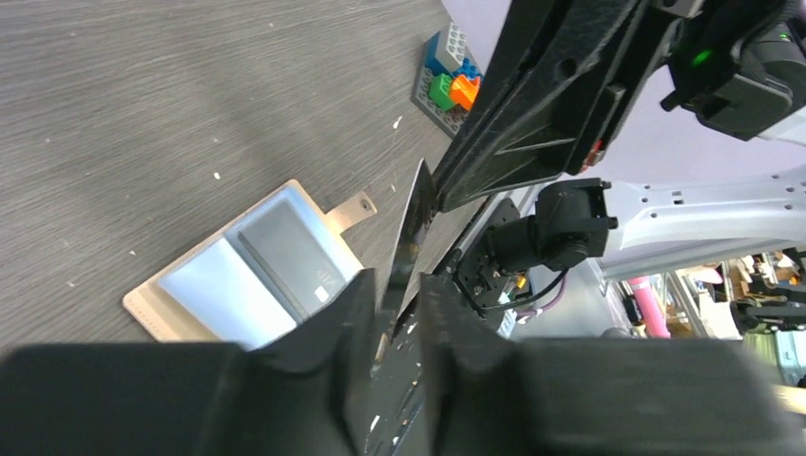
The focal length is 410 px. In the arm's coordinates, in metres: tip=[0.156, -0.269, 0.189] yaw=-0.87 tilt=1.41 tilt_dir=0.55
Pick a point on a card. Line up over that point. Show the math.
Card: at (411, 238)
Going straight down, the gripper lands at: (209, 347)
Error right in the image ≈ 0.004 m
Error up in the image ≈ 0.016 m
Image right, in the arm's axes = (cos(yaw), sin(yaw)) = (cos(-0.87), sin(-0.87)) = (0.645, -0.764)
Image up, in the arm's axes = (-sin(yaw), cos(yaw)) = (0.764, 0.645)
Move = error right · image right + error up · image up = 0.004 · (0.645, -0.764) + 0.016 · (0.764, 0.645) = (0.015, 0.007) m
Target = tip + move = (0.156, -0.269) + (0.015, 0.007) = (0.171, -0.262) m
Length of the move = √(0.015² + 0.007²) = 0.017 m
Lined up before the move (within 0.02 m)? 0.017 < 0.02, so yes
